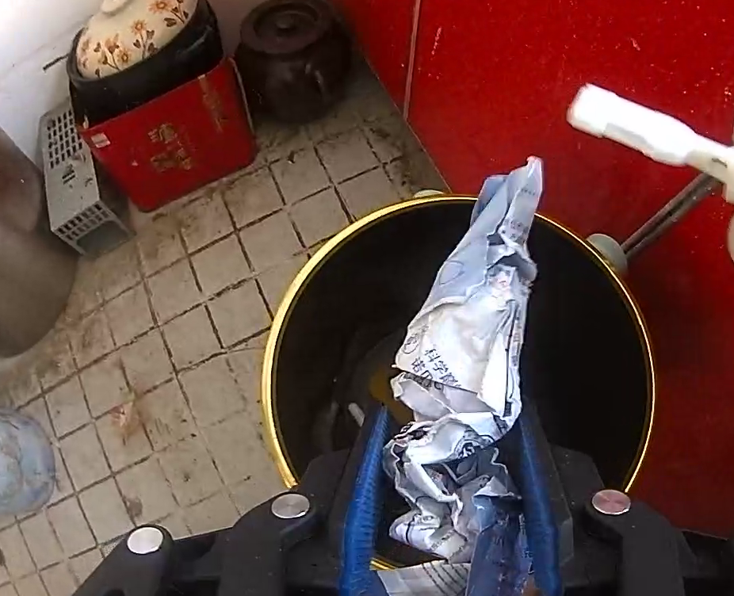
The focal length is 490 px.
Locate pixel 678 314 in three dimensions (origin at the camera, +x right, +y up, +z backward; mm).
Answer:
(260, -15, -350)

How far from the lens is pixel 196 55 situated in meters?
0.630

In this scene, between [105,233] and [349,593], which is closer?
[349,593]

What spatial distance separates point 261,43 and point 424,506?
823 millimetres

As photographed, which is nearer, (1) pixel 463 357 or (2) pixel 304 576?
(2) pixel 304 576

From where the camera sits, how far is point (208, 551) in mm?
74

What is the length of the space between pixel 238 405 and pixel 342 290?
0.500 metres

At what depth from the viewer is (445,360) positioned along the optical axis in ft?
0.372

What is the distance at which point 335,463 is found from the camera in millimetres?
97

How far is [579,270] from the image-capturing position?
0.316m

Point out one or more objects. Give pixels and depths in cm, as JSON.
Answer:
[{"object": "tiled floor", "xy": [192, 285], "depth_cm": 83.5}, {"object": "crumpled blue-and-white wrapper", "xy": [473, 380], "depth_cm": 10.9}, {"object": "black gold-rimmed bin", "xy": [591, 360], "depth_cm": 34.5}]

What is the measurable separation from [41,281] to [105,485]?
0.372 metres

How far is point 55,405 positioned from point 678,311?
3.212ft

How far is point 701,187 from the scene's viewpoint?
0.268 meters

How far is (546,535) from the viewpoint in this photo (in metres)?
0.070

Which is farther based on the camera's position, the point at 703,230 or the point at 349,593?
the point at 703,230

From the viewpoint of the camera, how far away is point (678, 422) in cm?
40.7

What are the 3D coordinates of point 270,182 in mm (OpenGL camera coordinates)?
(-185, 214, -889)
